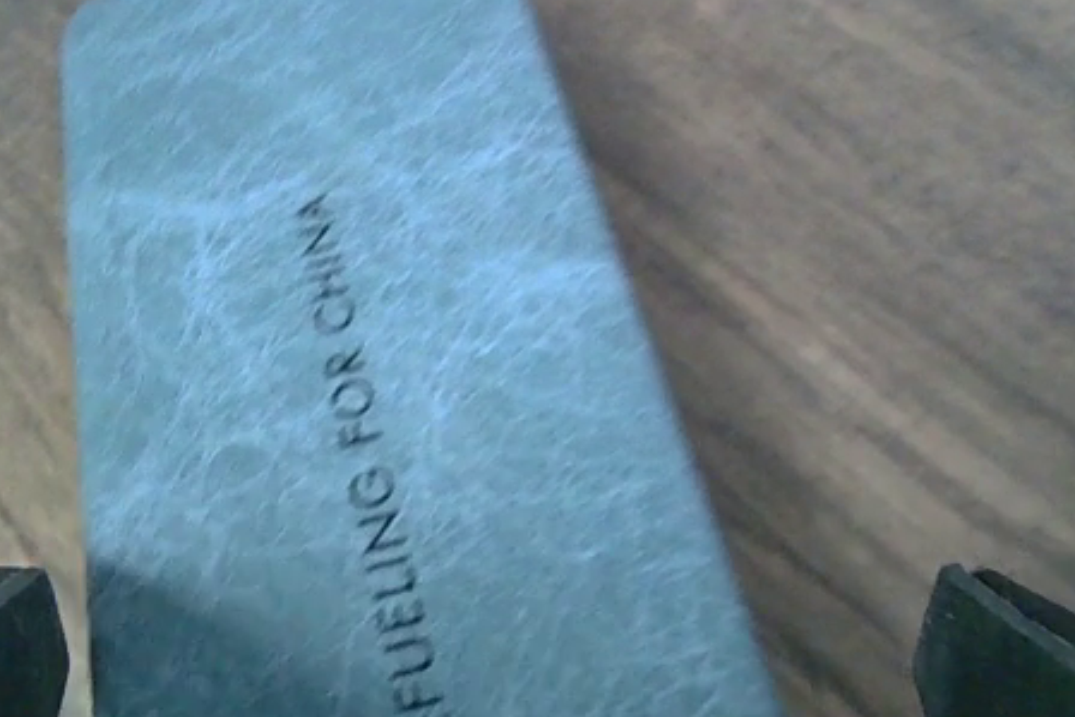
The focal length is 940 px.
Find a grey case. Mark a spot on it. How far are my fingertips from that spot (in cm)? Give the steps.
Where the fingertips would meet: pixel (490, 625), depth ≈ 9.5 cm
Grey case: pixel (418, 612), depth ≈ 9.2 cm
Ahead = object depth - fingertip depth = 9.2 - 9.5 = -0.3 cm
Right of the fingertips ≈ -0.7 cm
Down from the fingertips ≈ -0.2 cm
Straight-line distance = √(ahead² + right² + down²) = √((-0.3)² + (-0.7)² + (-0.2)²) = 0.8 cm
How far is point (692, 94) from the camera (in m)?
0.158
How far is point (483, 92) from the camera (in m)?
0.120
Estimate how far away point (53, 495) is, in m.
0.138
